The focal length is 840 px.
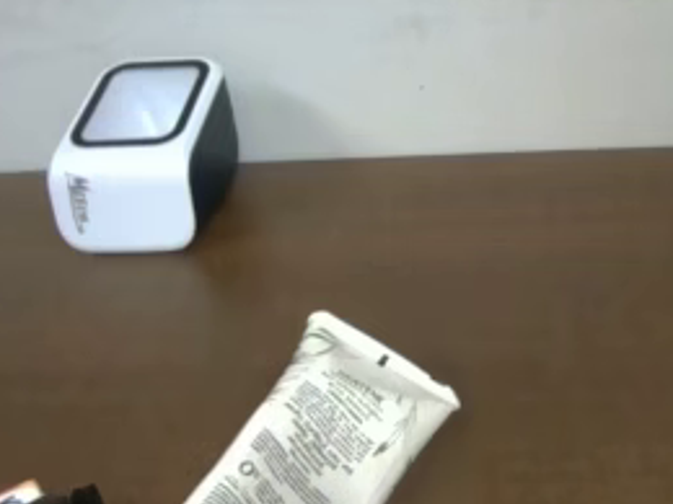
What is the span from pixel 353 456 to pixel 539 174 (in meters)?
0.32

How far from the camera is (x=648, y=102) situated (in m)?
0.58

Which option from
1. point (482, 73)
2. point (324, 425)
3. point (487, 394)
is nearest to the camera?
point (324, 425)

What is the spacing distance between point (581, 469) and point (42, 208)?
0.46m

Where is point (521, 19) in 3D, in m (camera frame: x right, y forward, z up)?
(0.129, 0.573, 0.163)

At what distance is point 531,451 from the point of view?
1.132 ft

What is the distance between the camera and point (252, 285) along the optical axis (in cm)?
50.6

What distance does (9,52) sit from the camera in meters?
0.68

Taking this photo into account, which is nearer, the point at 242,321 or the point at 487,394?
the point at 487,394

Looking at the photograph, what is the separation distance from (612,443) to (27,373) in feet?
0.97

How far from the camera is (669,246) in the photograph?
469 millimetres

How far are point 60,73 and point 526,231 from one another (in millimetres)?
377

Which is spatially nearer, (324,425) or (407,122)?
(324,425)

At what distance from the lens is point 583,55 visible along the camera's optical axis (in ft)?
1.89

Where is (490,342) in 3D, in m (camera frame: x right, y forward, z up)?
(0.078, 0.417, -0.046)

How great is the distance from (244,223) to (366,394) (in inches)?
10.08

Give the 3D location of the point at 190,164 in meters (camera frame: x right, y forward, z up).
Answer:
(-0.086, 0.540, 0.054)

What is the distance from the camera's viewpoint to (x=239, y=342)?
0.46 m

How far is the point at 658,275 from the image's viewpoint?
0.45 m

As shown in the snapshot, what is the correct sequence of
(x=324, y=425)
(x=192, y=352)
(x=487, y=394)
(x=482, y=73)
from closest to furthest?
(x=324, y=425) < (x=487, y=394) < (x=192, y=352) < (x=482, y=73)

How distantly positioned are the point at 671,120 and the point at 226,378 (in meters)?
0.37

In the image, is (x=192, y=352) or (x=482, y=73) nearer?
(x=192, y=352)

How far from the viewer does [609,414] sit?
1.164ft
